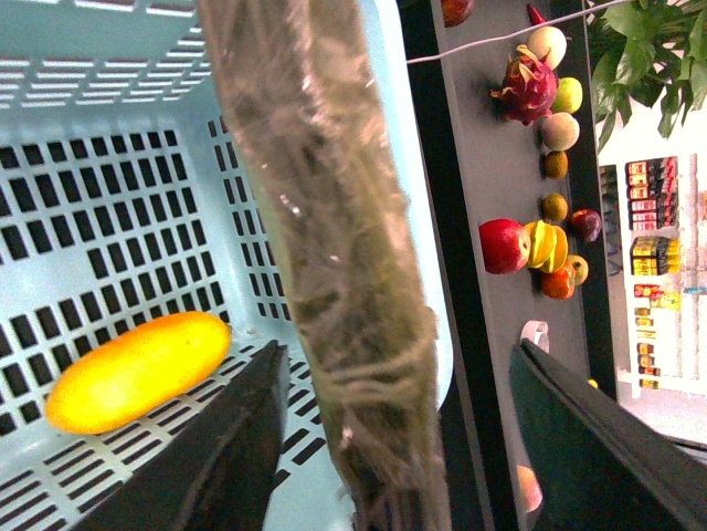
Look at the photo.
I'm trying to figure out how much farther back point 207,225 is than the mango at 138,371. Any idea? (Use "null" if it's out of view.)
8.2 centimetres

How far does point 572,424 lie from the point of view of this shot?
7.6 centimetres

